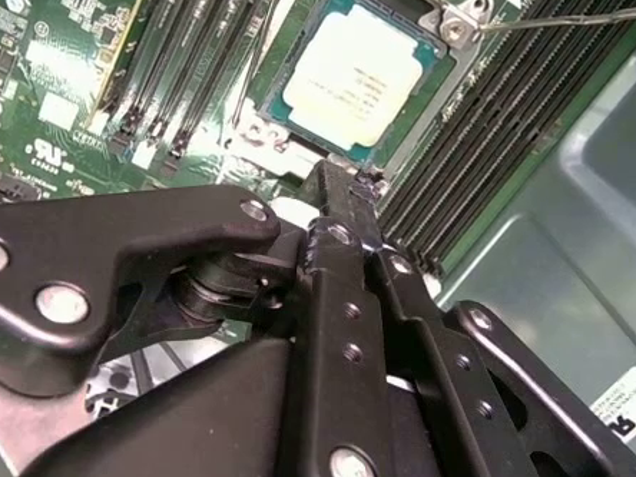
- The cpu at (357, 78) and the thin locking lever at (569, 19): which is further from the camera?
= cpu
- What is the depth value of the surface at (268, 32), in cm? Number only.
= 21.0
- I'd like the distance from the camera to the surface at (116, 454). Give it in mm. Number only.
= 59
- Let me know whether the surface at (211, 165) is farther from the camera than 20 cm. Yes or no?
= yes
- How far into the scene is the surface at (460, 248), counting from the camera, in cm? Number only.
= 26.1
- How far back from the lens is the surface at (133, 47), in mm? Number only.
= 206
